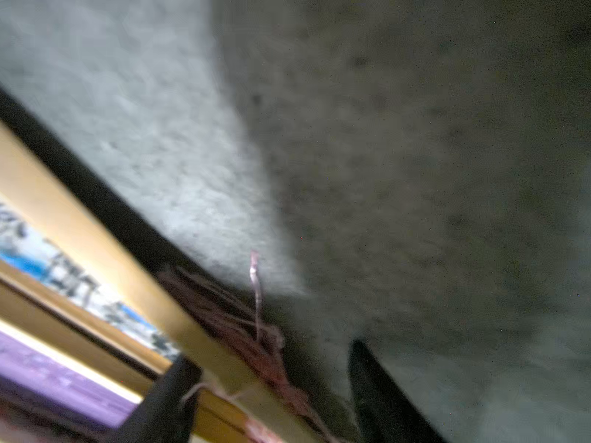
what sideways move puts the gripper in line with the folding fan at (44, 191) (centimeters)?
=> Left: 5 centimetres.
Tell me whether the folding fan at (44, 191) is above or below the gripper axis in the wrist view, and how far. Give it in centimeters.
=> Up: 7 centimetres.
